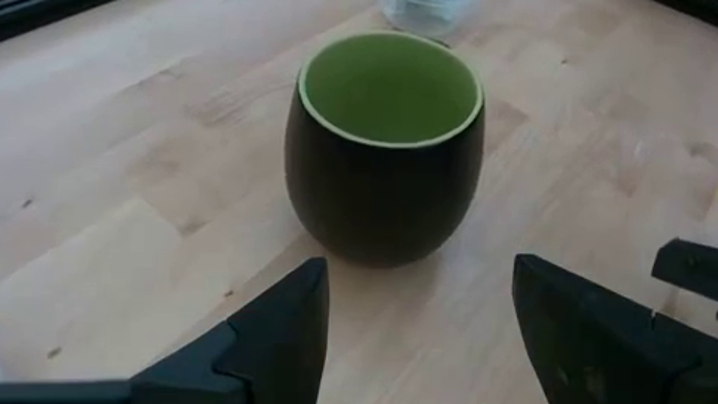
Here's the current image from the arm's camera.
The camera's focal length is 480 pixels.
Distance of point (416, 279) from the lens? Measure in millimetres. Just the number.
278
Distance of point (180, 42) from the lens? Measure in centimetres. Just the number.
39.9
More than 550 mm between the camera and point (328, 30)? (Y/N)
N
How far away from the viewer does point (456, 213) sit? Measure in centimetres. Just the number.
23.7
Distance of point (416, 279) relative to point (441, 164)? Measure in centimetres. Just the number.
9.3
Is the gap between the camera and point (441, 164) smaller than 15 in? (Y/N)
Y
